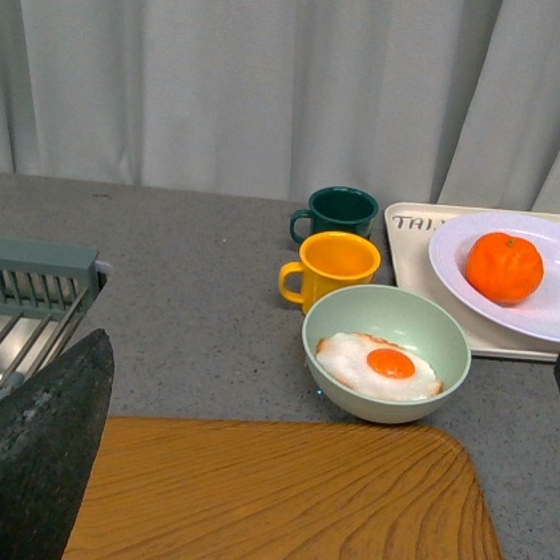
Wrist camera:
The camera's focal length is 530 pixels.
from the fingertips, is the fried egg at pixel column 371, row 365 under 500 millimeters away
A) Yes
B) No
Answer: A) Yes
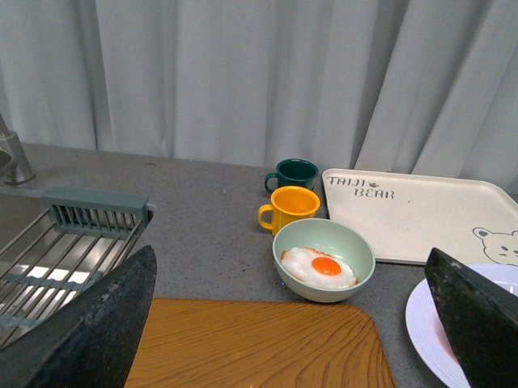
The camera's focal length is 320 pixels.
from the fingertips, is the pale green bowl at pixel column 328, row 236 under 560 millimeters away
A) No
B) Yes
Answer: B) Yes
